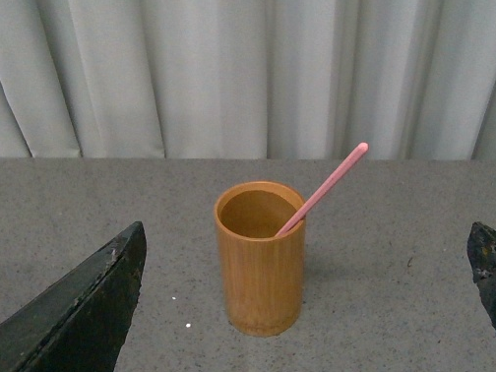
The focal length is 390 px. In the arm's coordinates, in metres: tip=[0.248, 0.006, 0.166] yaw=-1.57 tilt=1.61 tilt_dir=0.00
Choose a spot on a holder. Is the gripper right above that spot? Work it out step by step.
Holder: pixel (260, 270)
Spot straight below the gripper: below the image
Offset right in the image ≈ -0.020 m
Offset up in the image ≈ 0.165 m
Image right, in the arm's axes = (cos(yaw), sin(yaw)) = (cos(-1.57), sin(-1.57)) = (0.001, -1.000)
Image up, in the arm's axes = (-sin(yaw), cos(yaw)) = (1.000, 0.001)
Move = offset right × image right + offset up × image up = -0.020 × (0.001, -1.000) + 0.165 × (1.000, 0.001) = (0.165, 0.020) m
New position = tip + move = (0.248, 0.006) + (0.165, 0.020) = (0.413, 0.026) m
Distance to move = √(0.165² + 0.020²) = 0.166 m
Lined up (within 0.02 m)? 0.166 ≥ 0.02, so no
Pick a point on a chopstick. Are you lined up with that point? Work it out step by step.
Chopstick: pixel (326, 189)
Spot straight below the gripper: below the image
Offset right in the image ≈ 0.034 m
Offset up in the image ≈ 0.172 m
Image right, in the arm's axes = (cos(yaw), sin(yaw)) = (cos(-1.57), sin(-1.57)) = (0.001, -1.000)
Image up, in the arm's axes = (-sin(yaw), cos(yaw)) = (1.000, 0.001)
Move = offset right × image right + offset up × image up = 0.034 × (0.001, -1.000) + 0.172 × (1.000, 0.001) = (0.172, -0.034) m
New position = tip + move = (0.248, 0.006) + (0.172, -0.034) = (0.420, -0.028) m
Distance to move = √(0.172² + (-0.034)²) = 0.175 m
Lined up (within 0.02 m)? 0.175 ≥ 0.02, so no
